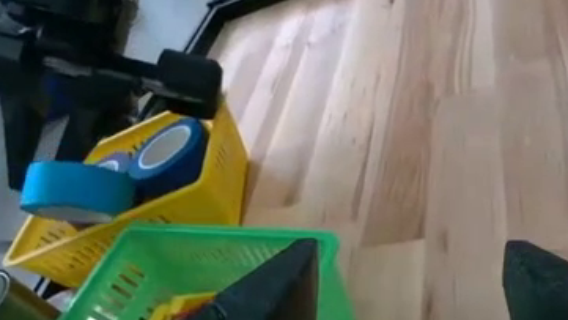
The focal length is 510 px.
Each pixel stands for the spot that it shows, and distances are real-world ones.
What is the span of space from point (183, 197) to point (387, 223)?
126mm

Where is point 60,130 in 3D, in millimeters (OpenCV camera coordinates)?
(-140, -18, 353)

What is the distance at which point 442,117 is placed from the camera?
1.118 feet

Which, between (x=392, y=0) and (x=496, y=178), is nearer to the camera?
(x=496, y=178)

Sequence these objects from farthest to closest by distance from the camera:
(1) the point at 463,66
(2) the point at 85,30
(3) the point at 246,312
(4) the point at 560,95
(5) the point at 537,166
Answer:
1. (1) the point at 463,66
2. (2) the point at 85,30
3. (4) the point at 560,95
4. (5) the point at 537,166
5. (3) the point at 246,312

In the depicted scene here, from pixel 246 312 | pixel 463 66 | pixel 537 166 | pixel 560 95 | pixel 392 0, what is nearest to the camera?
pixel 246 312

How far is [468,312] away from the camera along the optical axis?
231mm

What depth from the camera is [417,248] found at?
274 mm

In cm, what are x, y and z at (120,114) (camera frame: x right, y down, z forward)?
(-10.7, -3.0, 36.5)

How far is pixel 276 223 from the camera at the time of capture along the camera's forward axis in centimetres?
35.2

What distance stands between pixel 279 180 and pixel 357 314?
0.14 m

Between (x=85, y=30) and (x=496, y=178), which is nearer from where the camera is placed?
(x=496, y=178)

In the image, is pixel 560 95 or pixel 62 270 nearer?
pixel 560 95

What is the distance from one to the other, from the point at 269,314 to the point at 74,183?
0.915 feet

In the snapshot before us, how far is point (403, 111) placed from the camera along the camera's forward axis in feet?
1.21

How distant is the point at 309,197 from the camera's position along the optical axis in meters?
0.35

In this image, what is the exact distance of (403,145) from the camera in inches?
13.41

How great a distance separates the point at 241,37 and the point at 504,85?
1.198ft

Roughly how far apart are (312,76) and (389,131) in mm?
136

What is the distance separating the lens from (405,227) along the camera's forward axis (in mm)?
289

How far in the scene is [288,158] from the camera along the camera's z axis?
398 mm

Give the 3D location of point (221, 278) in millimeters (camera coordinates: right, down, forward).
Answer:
(-35, 68, 299)

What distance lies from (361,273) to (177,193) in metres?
0.12
